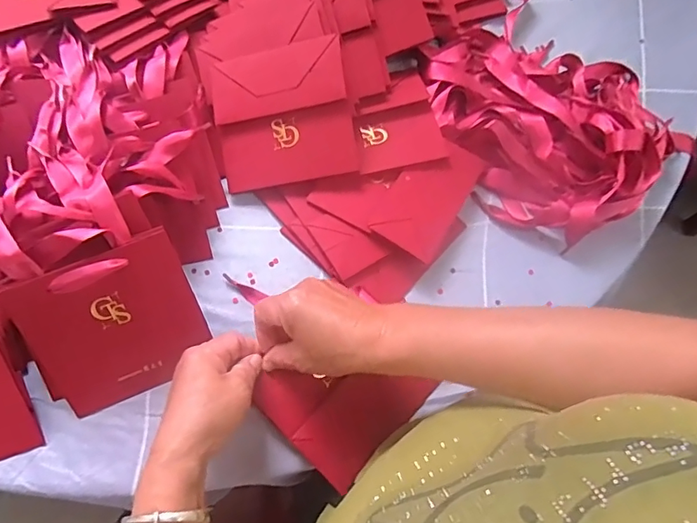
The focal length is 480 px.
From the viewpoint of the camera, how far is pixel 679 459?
0.632 feet

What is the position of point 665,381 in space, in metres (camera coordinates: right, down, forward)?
(0.175, 0.067, 0.284)

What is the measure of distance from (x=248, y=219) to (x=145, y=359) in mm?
175

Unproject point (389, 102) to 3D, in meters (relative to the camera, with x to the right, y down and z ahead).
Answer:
(0.043, -0.175, 0.533)

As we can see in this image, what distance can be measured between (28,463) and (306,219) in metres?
0.34

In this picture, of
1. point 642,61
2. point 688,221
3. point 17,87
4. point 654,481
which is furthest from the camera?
point 688,221

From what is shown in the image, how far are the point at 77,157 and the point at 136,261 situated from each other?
0.13 meters

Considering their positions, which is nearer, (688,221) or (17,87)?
(17,87)

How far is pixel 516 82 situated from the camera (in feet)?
1.84

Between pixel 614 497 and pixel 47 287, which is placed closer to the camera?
pixel 614 497

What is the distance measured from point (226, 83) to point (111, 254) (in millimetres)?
228

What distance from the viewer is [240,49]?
0.51 meters

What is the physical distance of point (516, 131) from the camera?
53.3 centimetres

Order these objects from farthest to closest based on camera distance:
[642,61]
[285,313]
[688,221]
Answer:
1. [688,221]
2. [642,61]
3. [285,313]

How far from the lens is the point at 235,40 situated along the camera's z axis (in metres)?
0.52

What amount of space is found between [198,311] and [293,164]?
18.3cm

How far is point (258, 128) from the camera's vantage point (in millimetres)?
493

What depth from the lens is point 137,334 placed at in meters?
0.41

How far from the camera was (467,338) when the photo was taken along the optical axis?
0.33 meters

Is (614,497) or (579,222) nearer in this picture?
(614,497)

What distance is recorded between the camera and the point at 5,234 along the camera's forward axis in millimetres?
359

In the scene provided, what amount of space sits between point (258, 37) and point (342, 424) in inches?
16.06

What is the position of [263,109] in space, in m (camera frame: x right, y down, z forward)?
(-0.089, -0.158, 0.491)
